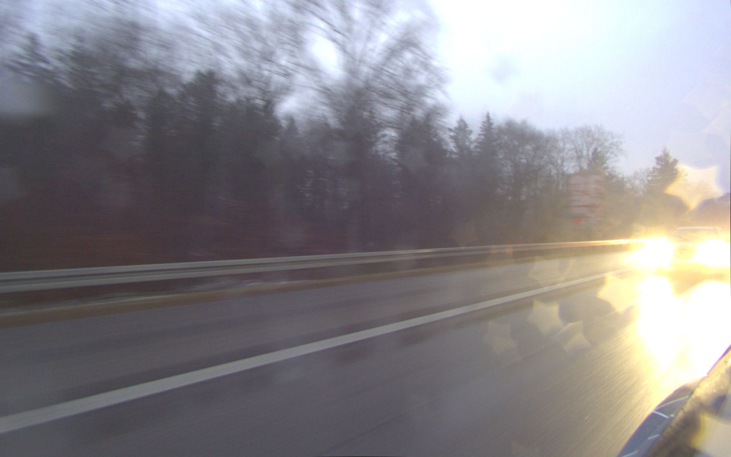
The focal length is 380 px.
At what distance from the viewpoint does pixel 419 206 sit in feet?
72.9

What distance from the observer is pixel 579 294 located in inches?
336

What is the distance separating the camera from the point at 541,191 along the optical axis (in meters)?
45.9

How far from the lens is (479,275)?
1189 cm

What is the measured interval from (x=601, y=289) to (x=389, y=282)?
5.29 metres

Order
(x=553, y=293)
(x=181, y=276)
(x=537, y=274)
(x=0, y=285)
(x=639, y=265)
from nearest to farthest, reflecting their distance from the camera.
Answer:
(x=0, y=285) → (x=181, y=276) → (x=553, y=293) → (x=537, y=274) → (x=639, y=265)

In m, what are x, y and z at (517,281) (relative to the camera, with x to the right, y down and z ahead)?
(4.35, 1.53, 10.43)

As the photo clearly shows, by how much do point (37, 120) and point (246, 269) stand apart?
34846 millimetres

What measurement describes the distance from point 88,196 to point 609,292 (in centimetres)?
2989

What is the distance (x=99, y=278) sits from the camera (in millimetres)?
6759

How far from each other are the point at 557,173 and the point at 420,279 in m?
38.8

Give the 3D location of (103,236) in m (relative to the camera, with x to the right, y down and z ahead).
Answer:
(-7.35, 0.34, 10.81)

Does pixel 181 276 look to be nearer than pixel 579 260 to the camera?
Yes

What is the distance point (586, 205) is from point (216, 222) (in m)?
26.5

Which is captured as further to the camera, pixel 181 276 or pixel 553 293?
pixel 553 293

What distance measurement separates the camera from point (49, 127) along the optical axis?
3214 cm

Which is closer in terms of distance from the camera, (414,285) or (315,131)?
(315,131)

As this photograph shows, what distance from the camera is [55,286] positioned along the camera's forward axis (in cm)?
629

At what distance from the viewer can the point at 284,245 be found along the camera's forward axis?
43.1 ft

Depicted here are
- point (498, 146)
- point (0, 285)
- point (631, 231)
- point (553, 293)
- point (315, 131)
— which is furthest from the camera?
point (631, 231)

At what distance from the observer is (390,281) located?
10571 mm

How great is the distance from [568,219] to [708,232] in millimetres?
16961

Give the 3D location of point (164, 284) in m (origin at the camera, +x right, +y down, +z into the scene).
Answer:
(-6.01, 1.77, 11.59)
